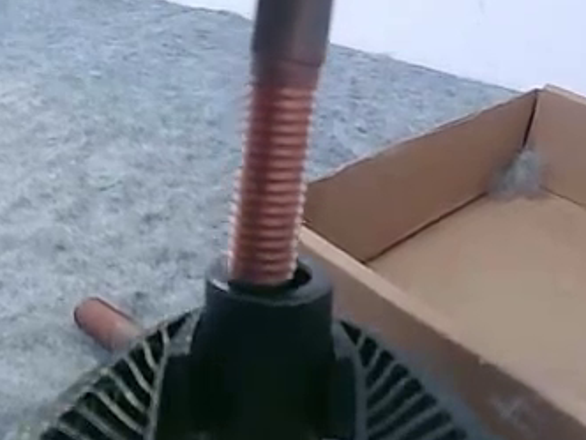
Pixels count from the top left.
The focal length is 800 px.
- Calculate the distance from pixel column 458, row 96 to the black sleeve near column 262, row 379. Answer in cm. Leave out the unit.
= 32.3
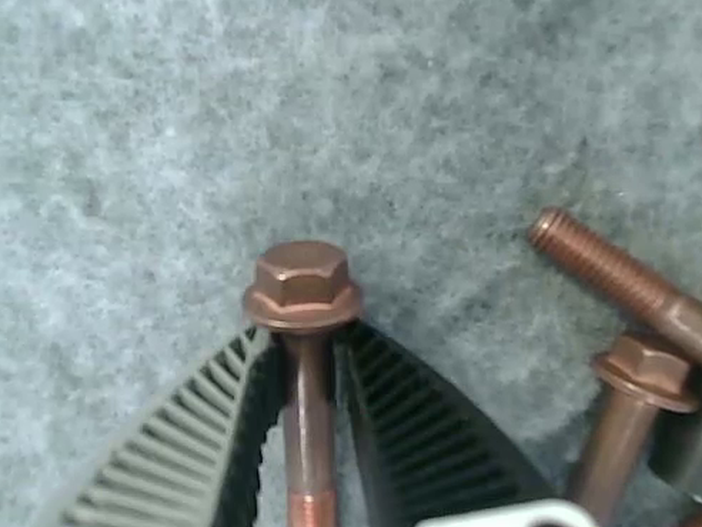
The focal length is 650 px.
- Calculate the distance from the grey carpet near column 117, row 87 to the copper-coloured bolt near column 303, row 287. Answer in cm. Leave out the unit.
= 5.1
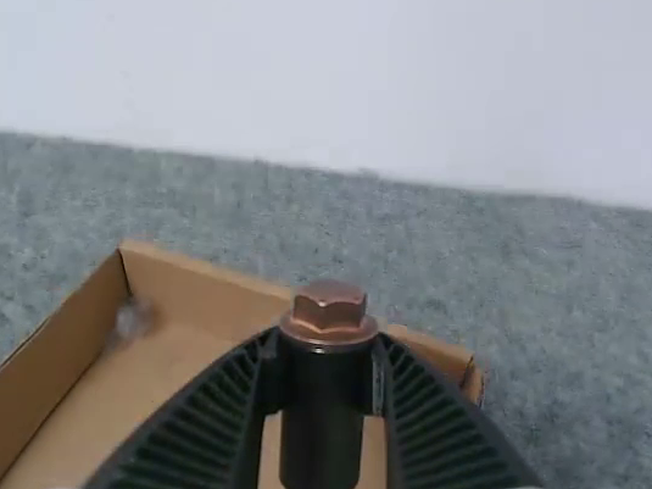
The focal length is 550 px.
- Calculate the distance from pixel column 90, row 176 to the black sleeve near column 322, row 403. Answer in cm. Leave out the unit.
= 30.7
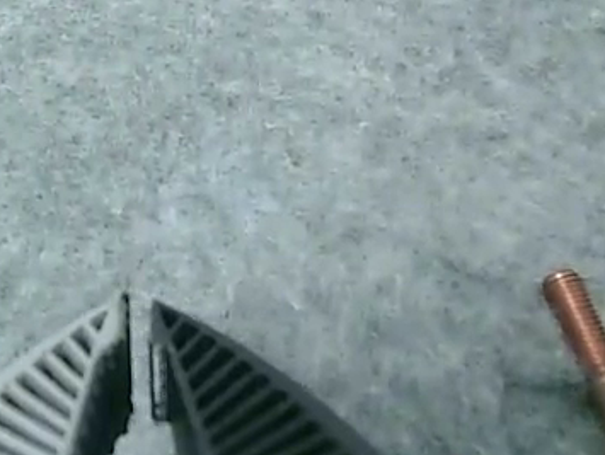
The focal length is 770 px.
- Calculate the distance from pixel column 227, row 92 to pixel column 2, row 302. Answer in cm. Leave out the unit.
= 8.1
